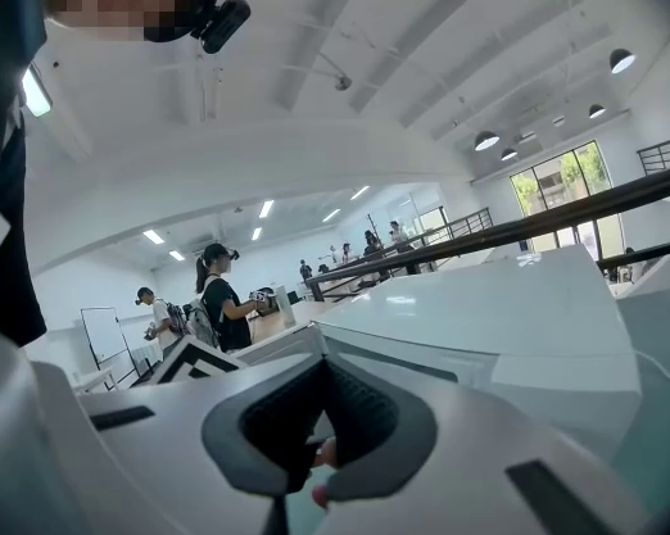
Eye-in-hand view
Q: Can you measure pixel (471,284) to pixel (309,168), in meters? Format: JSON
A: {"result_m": 2.83}
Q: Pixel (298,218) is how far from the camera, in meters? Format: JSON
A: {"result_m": 4.72}
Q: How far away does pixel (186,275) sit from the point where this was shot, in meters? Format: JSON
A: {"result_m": 4.85}
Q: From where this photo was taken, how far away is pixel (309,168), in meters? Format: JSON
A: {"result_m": 2.62}
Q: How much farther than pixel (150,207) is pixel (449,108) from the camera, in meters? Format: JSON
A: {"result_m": 1.71}
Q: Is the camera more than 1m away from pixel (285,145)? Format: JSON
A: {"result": true}
